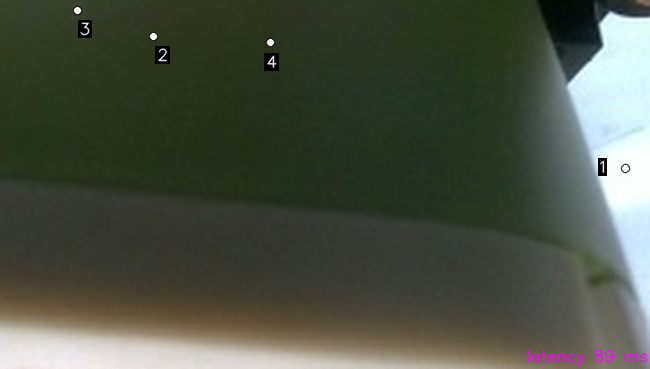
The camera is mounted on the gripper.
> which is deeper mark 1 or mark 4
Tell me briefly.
Mark 1, I'd say.
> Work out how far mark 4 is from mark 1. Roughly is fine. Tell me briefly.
Roughly 19 cm.
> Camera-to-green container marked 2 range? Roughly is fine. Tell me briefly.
4 cm.
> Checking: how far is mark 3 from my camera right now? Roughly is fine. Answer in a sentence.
It's 5 cm away.
